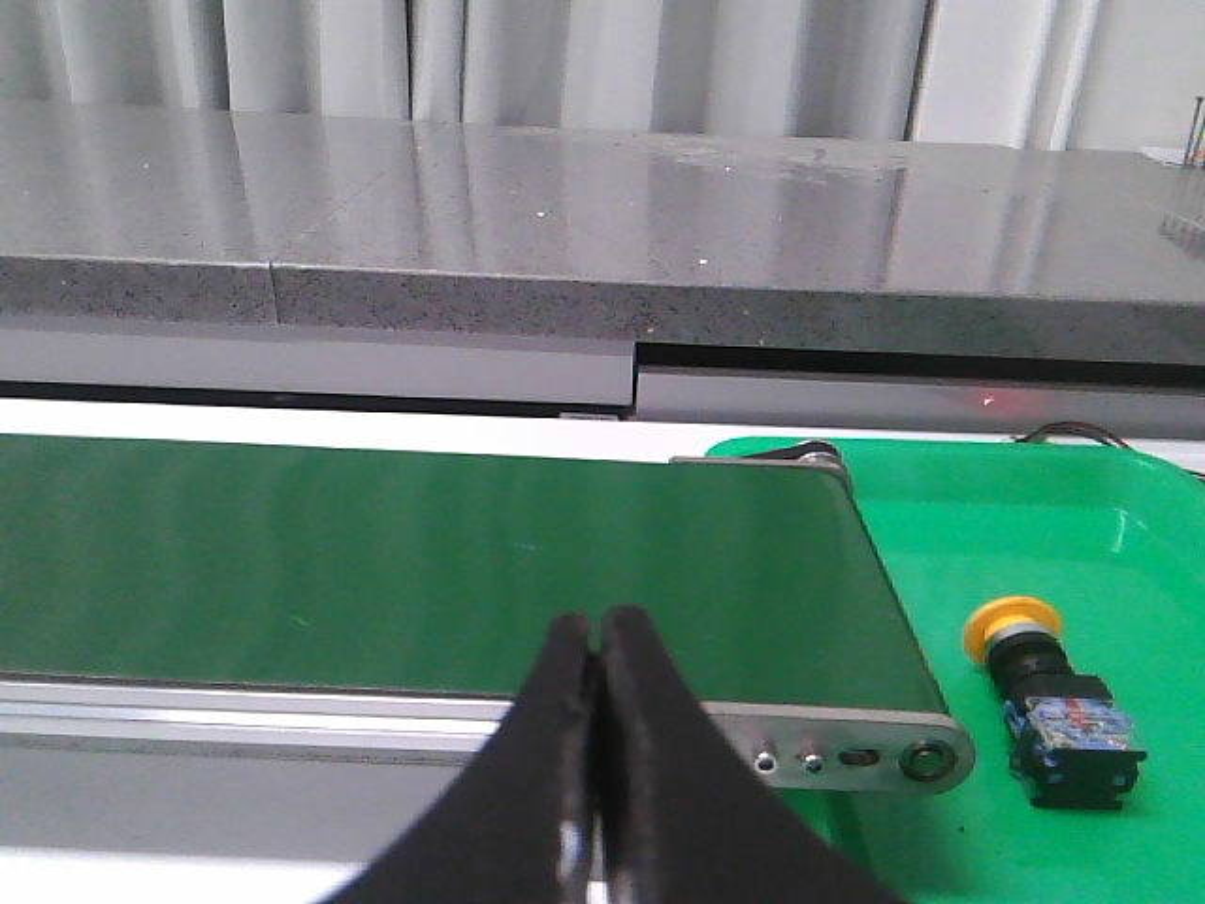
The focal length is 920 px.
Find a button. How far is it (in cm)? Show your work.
Position in the image: (1051, 694)
Edge pixels: (1007, 729), (1101, 682)
Apparent size = sqrt((1101 - 1007)**2 + (729 - 682)**2) = 105 px
True size ~ 3.7 cm
Depth = focal length * true size / apparent size = 920 * 3.7 / 105 = 32.4 cm
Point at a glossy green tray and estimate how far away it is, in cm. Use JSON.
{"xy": [1055, 547], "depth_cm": 48.5}
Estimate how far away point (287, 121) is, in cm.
103.9
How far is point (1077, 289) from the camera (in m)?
0.581
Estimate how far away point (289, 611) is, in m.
0.303
